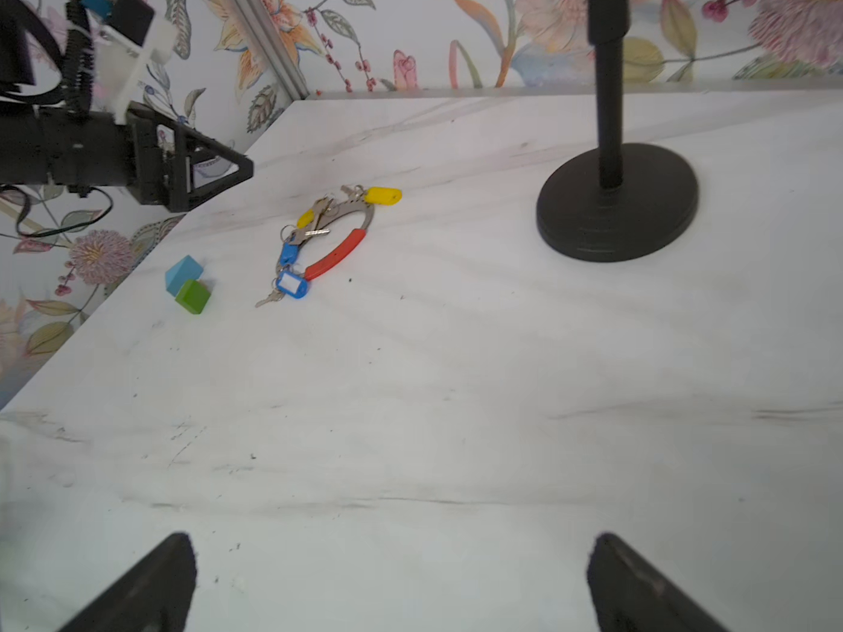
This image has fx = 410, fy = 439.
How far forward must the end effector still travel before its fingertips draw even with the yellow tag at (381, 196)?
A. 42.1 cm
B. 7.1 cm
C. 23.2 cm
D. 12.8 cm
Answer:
A
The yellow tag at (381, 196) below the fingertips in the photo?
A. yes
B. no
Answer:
B
